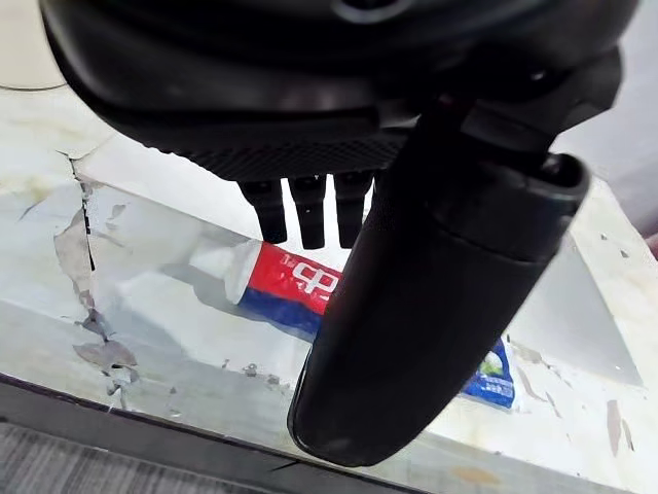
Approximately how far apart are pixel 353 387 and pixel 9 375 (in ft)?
0.891

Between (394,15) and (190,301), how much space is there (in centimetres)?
17.6

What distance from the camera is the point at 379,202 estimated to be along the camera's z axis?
0.060m

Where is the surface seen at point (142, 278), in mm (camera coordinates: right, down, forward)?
(-112, 10, 174)

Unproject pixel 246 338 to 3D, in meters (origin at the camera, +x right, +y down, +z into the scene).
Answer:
(-0.056, 0.045, 0.180)

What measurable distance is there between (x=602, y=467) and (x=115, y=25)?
351 millimetres

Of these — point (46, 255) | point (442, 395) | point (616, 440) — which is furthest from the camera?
point (616, 440)

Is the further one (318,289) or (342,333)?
(318,289)

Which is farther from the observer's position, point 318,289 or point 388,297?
point 318,289

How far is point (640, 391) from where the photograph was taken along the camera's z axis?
30.0cm

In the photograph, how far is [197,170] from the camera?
235 millimetres

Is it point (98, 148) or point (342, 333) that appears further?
point (98, 148)

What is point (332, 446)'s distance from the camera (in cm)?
8.1

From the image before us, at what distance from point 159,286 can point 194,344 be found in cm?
3.9

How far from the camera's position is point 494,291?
5.3 cm

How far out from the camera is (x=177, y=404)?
0.704ft

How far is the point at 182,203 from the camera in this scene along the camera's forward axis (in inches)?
8.36

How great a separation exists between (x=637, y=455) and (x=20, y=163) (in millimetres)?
490

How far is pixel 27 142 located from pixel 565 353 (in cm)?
44.5

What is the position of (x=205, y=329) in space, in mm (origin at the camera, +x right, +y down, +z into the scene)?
(-77, 39, 174)

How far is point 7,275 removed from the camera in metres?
0.148

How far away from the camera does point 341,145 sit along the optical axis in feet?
0.216

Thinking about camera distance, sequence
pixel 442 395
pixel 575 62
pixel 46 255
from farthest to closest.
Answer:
pixel 46 255 > pixel 442 395 > pixel 575 62
